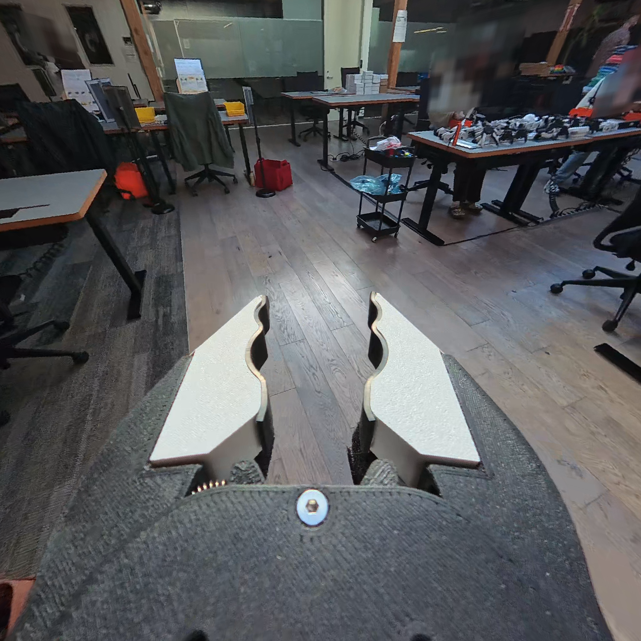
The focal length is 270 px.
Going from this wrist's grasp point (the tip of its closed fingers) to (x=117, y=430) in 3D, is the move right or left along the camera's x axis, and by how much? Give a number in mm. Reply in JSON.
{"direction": "left", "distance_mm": 51}

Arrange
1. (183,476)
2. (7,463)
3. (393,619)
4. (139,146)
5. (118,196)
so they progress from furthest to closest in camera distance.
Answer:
(118,196)
(139,146)
(7,463)
(183,476)
(393,619)

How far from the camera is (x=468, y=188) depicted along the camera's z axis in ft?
8.88

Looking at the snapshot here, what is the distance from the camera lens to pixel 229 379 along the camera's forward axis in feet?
0.27

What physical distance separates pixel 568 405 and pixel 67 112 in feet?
14.40

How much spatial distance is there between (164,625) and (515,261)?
2807 mm

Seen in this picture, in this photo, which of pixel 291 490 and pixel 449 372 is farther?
pixel 449 372

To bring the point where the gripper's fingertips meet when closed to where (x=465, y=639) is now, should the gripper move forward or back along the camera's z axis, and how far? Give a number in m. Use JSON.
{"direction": "back", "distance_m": 0.116}

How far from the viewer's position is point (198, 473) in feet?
0.20

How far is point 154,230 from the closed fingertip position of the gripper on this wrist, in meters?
3.15

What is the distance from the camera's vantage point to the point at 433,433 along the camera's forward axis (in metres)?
0.07

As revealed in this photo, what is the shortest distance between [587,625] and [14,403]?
205.9cm

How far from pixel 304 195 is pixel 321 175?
2.742 feet

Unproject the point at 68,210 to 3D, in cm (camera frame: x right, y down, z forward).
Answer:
(-115.9, -50.6, 123.7)

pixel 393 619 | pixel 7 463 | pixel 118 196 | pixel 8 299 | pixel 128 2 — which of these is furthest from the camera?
pixel 128 2

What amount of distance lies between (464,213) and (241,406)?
3.28 metres

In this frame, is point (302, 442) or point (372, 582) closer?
point (372, 582)

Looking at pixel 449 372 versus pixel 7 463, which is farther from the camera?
pixel 7 463

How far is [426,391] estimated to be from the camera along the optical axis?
0.08 metres

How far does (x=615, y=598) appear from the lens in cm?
84.2

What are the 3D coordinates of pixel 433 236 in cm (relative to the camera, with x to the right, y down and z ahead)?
(104.3, -77.8, 249.0)

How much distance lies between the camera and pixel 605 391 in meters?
1.37

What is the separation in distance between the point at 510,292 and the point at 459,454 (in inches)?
91.70

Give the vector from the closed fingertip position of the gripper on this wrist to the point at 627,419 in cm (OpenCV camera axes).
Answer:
(144.3, 48.1, 111.1)

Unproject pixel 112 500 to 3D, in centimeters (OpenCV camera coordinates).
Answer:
(-4.2, 3.7, 5.5)

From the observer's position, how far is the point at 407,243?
2.46 m

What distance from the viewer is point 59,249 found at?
2.42 m
